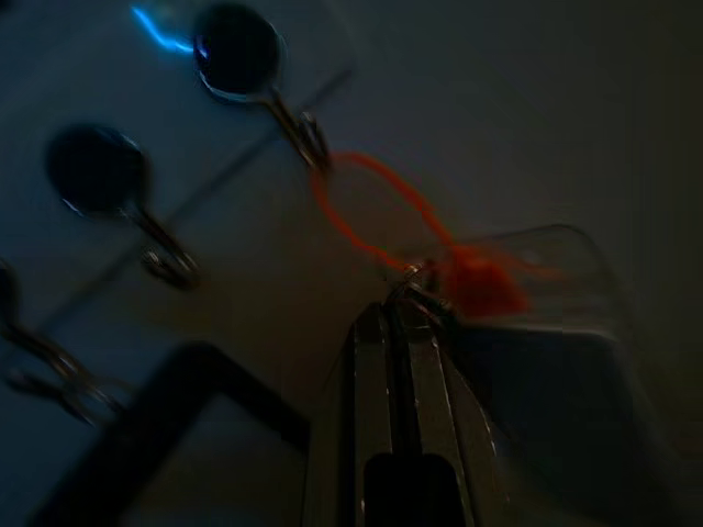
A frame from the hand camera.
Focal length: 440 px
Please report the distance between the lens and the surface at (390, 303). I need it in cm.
9.9 cm
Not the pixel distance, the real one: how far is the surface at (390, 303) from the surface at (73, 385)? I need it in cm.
6.9 cm
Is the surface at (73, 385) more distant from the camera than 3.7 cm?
yes
